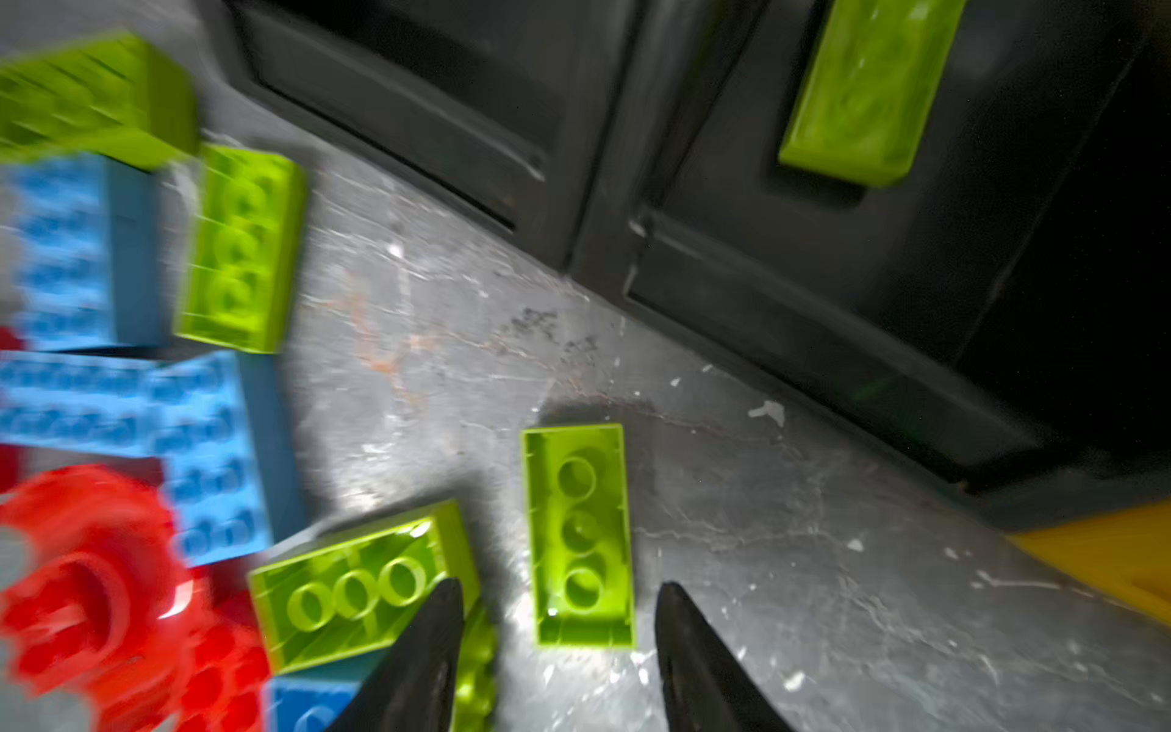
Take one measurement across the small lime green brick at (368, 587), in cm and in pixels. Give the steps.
Physical size ≈ 6.8 cm
Edge pixels: (259, 621), (471, 557)
Size in the image = √((471 − 259)² + (621 − 557)²) = 221 px
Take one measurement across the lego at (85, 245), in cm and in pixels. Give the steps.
Physical size ≈ 6.4 cm
Edge pixels: (81, 154), (91, 348)
Size in the image = √((91 − 81)² + (348 − 154)²) = 194 px
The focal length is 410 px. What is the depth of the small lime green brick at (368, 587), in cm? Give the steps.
Distance from the camera = focal length × physical size / size in the image = 410 × 6.8 / 221 = 12.6 cm
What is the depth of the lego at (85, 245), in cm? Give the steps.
Distance from the camera = focal length × physical size / size in the image = 410 × 6.4 / 194 = 13.5 cm
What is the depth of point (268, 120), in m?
0.155
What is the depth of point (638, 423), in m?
0.137
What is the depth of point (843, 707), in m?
0.128
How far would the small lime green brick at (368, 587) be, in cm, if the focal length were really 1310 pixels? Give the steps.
Distance from the camera = focal length × physical size / size in the image = 1310 × 6.8 / 221 = 40.3 cm
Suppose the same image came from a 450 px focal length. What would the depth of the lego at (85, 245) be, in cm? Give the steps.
Distance from the camera = focal length × physical size / size in the image = 450 × 6.4 / 194 = 14.8 cm
